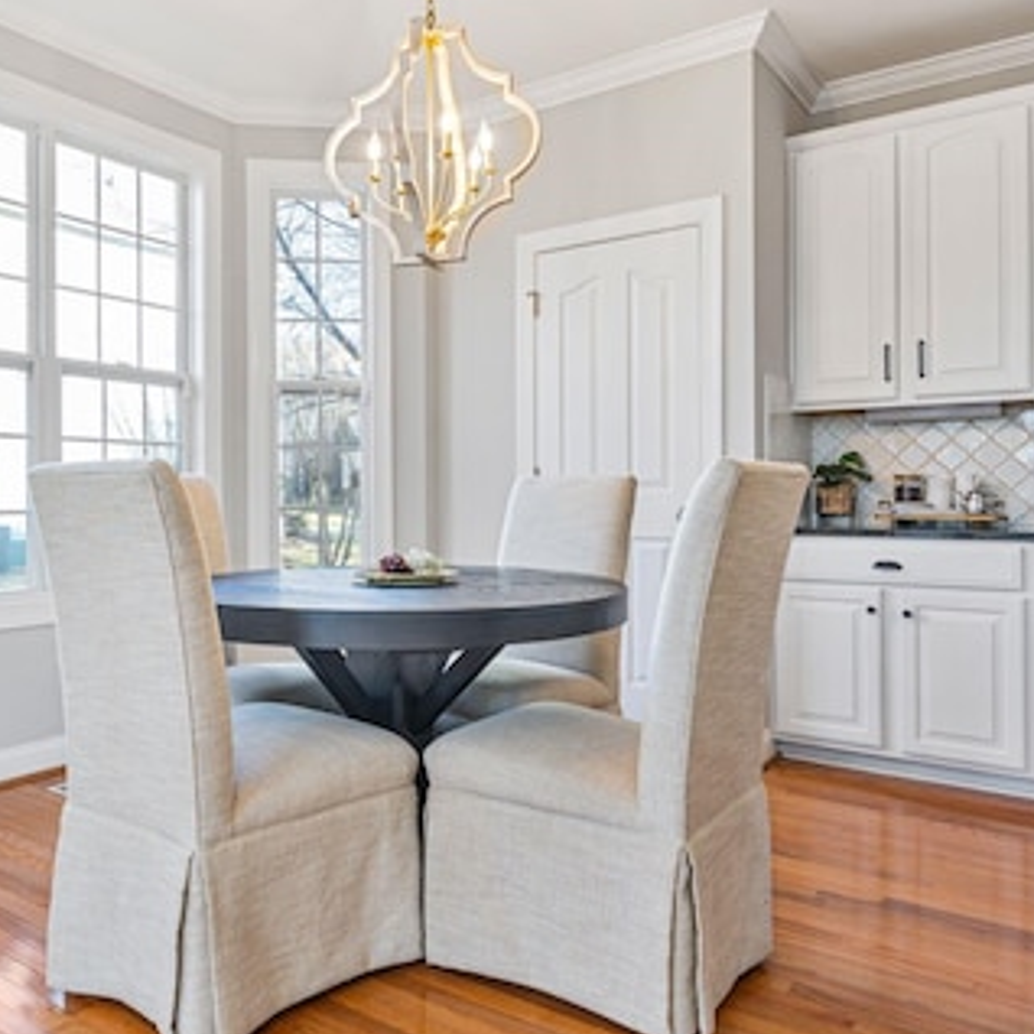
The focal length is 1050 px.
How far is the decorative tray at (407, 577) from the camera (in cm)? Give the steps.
Opposite edges: (356, 578), (456, 578)
True size ~ 23.9 cm
Apparent size = 456 - 356 = 100 px
Depth = focal length * true size / apparent size = 1050 * 23.9 / 100 = 250.9 cm
